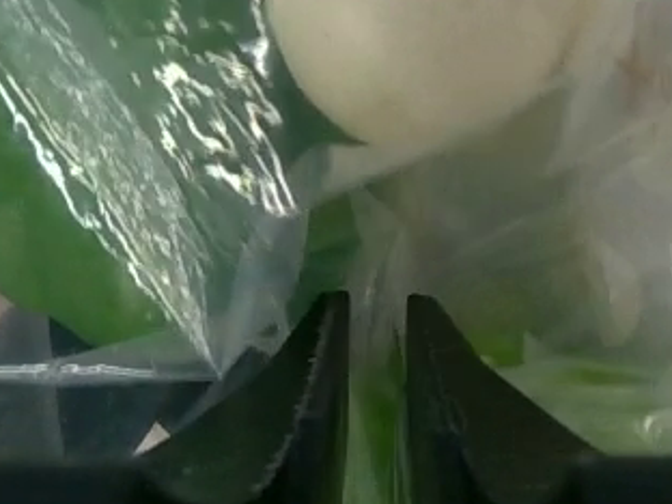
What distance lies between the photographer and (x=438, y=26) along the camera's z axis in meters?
0.108

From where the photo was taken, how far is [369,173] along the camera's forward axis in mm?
120

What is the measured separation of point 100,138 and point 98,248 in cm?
1.6

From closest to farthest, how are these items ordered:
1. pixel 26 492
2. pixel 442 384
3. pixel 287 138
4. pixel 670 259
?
1. pixel 26 492
2. pixel 442 384
3. pixel 287 138
4. pixel 670 259

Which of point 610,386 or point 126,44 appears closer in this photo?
point 126,44

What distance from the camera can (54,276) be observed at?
13.2cm

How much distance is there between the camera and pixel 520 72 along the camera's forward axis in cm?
11.1

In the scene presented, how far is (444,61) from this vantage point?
108 mm

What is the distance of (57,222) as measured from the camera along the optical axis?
12.9cm

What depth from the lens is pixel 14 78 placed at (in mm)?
128

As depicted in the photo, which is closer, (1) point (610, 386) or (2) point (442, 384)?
(2) point (442, 384)

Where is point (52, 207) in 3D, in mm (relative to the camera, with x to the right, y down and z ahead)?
(-42, -7, 129)

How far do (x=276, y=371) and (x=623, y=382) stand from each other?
7.1 centimetres

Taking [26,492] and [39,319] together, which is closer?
[26,492]

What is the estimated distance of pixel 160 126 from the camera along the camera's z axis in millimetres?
124

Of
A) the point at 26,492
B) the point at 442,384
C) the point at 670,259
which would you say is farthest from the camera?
the point at 670,259

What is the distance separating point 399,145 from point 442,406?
3.7 cm

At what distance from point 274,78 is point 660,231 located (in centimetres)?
7.1

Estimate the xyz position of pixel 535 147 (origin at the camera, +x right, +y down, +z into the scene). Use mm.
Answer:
(33, -17, 137)

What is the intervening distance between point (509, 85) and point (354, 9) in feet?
0.075

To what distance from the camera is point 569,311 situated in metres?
0.148

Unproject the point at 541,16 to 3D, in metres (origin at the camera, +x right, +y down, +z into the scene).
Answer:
(0.027, -0.031, 0.109)

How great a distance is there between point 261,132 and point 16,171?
1.54 inches
